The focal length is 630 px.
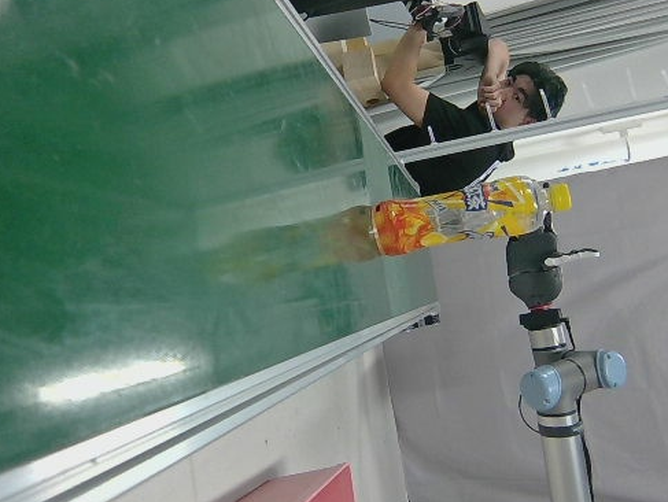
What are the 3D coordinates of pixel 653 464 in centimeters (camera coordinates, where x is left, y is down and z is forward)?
(-78.8, 52.6, 157.5)

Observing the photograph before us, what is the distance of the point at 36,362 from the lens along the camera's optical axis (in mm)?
161

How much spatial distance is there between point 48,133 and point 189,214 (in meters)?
0.084

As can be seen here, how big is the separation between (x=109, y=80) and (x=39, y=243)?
0.229ft

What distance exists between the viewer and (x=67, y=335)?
17.3 cm

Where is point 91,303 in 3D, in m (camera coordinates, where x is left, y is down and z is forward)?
(0.070, 0.015, 0.184)

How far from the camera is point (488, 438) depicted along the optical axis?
168.1 cm

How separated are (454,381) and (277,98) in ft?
4.644

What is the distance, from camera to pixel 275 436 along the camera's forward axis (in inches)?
34.06

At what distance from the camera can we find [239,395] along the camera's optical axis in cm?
27.8

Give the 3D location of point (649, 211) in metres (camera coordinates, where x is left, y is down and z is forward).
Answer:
(-0.803, -0.100, 1.599)

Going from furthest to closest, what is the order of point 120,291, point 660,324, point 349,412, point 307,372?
point 660,324
point 349,412
point 307,372
point 120,291

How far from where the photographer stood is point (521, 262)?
53.70 inches

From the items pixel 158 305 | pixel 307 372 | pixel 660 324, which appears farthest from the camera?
pixel 660 324

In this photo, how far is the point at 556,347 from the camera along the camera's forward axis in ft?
4.309

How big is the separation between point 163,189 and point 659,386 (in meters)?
1.642

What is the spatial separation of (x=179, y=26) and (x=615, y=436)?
5.365 feet

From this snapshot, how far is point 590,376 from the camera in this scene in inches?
48.19

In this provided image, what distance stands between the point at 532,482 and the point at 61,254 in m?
1.694

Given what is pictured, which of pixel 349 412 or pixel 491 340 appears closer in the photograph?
pixel 349 412

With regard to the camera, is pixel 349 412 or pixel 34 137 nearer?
pixel 34 137

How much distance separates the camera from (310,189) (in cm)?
46.3

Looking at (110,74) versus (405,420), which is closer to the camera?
(110,74)
